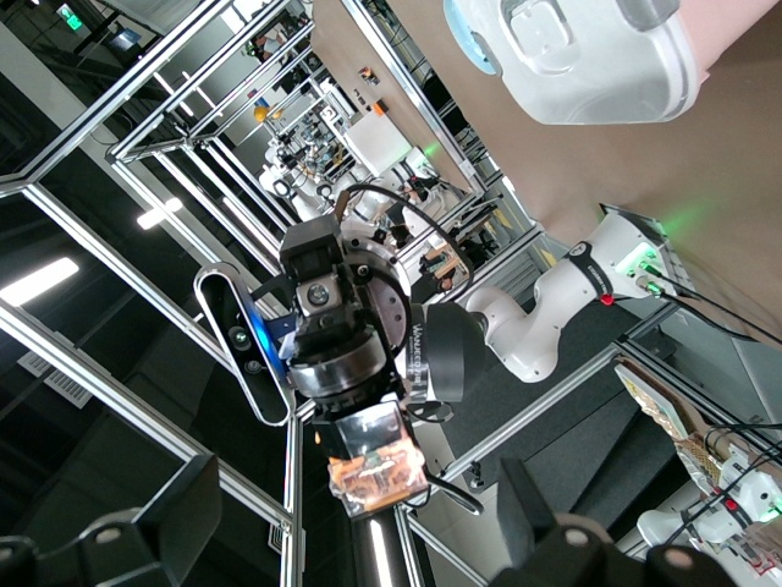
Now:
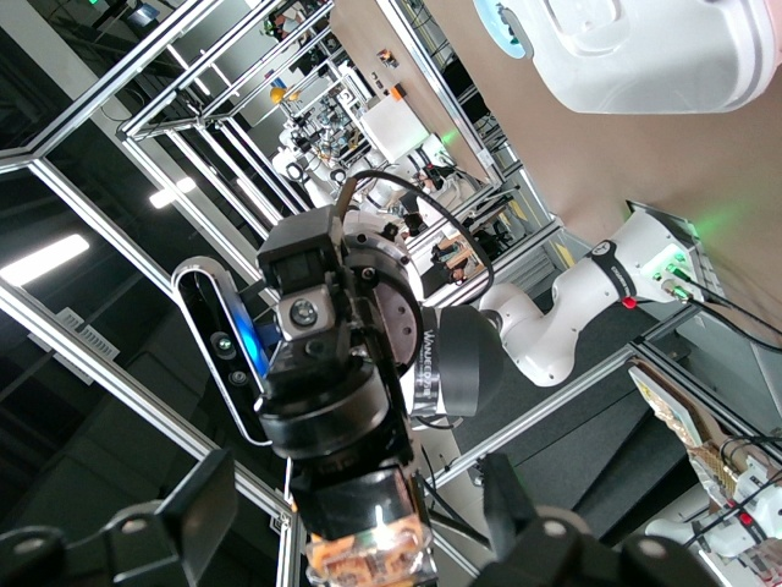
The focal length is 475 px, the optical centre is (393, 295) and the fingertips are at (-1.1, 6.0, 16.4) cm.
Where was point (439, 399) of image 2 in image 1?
[429, 386]
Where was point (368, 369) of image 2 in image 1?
[369, 332]
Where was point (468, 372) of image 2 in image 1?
[454, 360]
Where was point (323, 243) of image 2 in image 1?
[330, 242]
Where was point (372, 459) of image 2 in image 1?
[375, 396]
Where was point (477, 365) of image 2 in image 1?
[461, 353]
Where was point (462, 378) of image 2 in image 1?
[449, 366]
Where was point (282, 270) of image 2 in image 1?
[298, 264]
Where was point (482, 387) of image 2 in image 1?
[467, 374]
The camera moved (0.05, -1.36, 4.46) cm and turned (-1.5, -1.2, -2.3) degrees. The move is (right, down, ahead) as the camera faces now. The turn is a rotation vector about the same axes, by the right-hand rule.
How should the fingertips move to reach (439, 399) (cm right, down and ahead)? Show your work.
In image 1: (429, 386)
Lens distortion: small
Without the rotation = (429, 386) rotated by (1.5, 1.2, 2.3) degrees = (435, 375)
Disparity in y = 375 - 399 = -24 px
Pixels from centre = 375 - 295 = 80 px
Depth = (focal length · move down - pixels from centre · move ahead) / disparity = (475 · (-1.36) - 80 · 4.46) / (-24) = (-646 - 356.8) / (-24) = -1002.8 / (-24) = 41.8 cm
Right of the camera = (x - centre x) · depth / focal length = (439 - 393) · 41.8 / 475 = 4.0 cm
Down from the camera = (y - centre y) · depth / focal length = (399 - 295) · 41.8 / 475 = 9.2 cm
Offset = (right, down, depth) - fingertips = (4.0, 9.2, 41.8) - (-1.1, 6.0, 16.4) = (5.1, 3.2, 25.4) cm
If I closed now, would that point be between the fingertips? no
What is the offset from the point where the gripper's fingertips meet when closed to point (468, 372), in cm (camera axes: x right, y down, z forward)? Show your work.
In image 1: (454, 360)
Lens distortion: small
Without the rotation = (454, 360) rotated by (1.5, 1.2, 2.3) degrees = (462, 350)
Disparity in y = 350 - 372 = -22 px
Pixels from centre = 350 - 295 = 55 px
Depth = (focal length · move down - pixels from centre · move ahead) / disparity = (475 · (-1.36) - 55 · 4.46) / (-22) = (-646 - 245.3) / (-22) = -891.3 / (-22) = 40.5 cm
Right of the camera = (x - centre x) · depth / focal length = (468 - 393) · 40.5 / 475 = 6.4 cm
Down from the camera = (y - centre y) · depth / focal length = (372 - 295) · 40.5 / 475 = 6.6 cm
Offset = (right, down, depth) - fingertips = (6.4, 6.6, 40.5) - (-1.1, 6.0, 16.4) = (7.5, 0.6, 24.1) cm
If I closed now, would that point be between the fingertips? no
